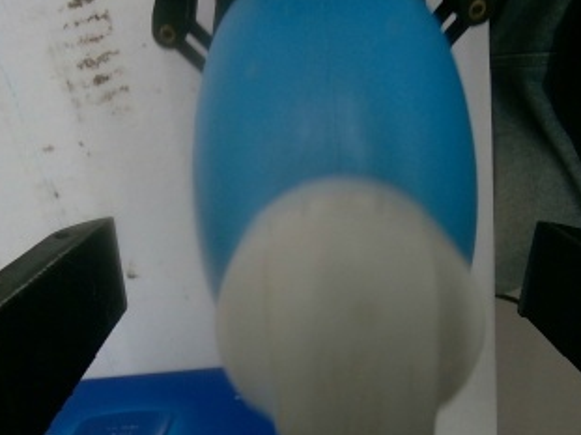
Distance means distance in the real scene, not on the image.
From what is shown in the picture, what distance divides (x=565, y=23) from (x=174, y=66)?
12.03 inches

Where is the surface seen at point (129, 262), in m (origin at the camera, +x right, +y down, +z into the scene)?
(-0.117, 0.032, 0.290)

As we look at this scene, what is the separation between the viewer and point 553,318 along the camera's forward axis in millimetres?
108

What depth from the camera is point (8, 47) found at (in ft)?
0.82

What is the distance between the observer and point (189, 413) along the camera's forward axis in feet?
0.88

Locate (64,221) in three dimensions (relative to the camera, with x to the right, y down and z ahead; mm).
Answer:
(-160, 3, 282)

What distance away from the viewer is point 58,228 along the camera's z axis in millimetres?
284

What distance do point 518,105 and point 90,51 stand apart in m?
0.35

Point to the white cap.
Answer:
[352, 303]

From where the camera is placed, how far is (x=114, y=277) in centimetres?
11.3

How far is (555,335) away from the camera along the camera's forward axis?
0.352 ft

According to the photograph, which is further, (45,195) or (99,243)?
(45,195)

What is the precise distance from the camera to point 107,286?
0.11 metres

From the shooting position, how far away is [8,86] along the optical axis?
0.839 ft

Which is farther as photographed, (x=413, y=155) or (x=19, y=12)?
(x=19, y=12)

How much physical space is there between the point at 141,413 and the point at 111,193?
152 millimetres

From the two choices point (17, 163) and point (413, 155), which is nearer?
point (413, 155)
